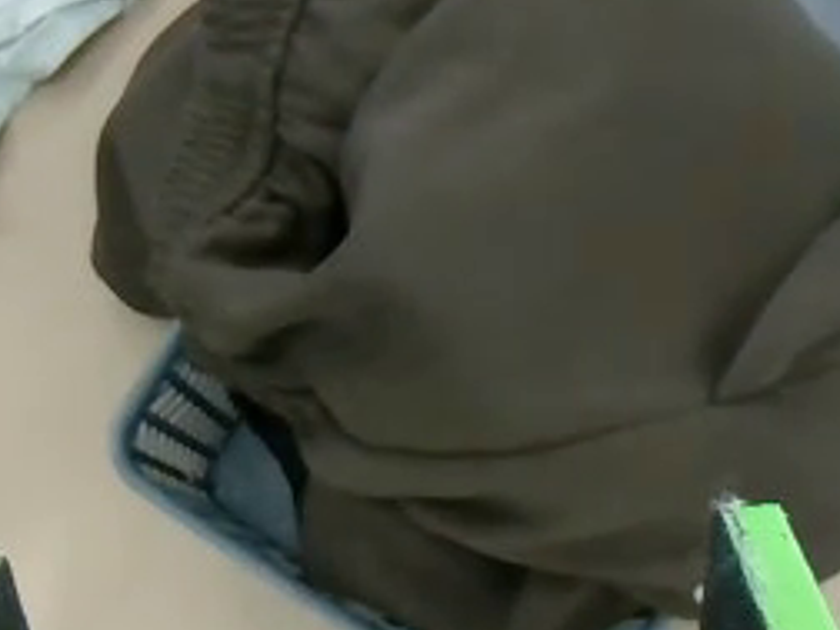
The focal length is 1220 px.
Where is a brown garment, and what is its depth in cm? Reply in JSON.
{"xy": [498, 185], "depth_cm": 35.5}
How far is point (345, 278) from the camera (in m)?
0.350
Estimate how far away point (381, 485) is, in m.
0.392
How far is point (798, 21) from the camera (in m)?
0.413
